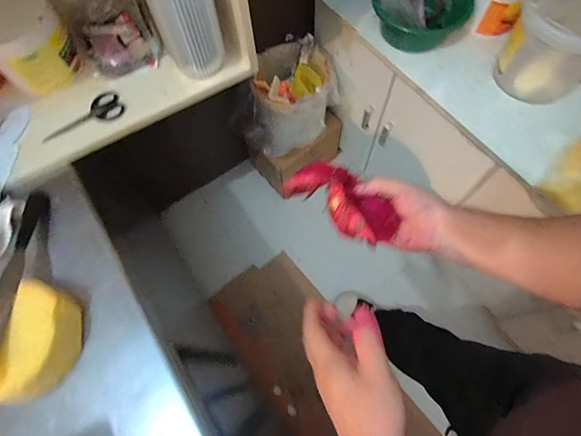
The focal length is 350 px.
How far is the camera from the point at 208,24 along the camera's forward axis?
1.924ft

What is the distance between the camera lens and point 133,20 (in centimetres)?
74.2

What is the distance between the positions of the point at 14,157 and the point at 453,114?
0.921 metres

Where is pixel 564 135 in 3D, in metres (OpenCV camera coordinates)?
(0.623, -0.187, 0.787)

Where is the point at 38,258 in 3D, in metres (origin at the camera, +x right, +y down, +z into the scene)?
(-0.405, 0.065, 0.557)

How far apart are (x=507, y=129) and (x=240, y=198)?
1006mm

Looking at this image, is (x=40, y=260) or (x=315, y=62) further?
(x=315, y=62)

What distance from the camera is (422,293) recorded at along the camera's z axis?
1372 millimetres

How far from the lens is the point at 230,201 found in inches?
64.53

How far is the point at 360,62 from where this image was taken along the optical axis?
3.597ft

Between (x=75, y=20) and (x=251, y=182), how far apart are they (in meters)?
0.888

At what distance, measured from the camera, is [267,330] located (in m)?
1.269

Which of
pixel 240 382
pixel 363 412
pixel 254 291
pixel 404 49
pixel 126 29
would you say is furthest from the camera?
pixel 254 291

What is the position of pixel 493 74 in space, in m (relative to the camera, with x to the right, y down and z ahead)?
(0.490, -0.347, 0.835)

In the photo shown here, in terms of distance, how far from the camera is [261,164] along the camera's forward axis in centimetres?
144.1

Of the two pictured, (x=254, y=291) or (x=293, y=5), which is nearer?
(x=293, y=5)

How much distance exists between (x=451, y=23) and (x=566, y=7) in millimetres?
293

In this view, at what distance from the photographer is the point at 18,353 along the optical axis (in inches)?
17.08

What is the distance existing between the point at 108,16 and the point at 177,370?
0.702 metres

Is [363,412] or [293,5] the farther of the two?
[293,5]

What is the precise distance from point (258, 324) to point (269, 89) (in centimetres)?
81.6

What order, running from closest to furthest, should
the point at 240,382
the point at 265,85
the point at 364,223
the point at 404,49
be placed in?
1. the point at 364,223
2. the point at 240,382
3. the point at 404,49
4. the point at 265,85

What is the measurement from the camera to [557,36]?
66.9 centimetres
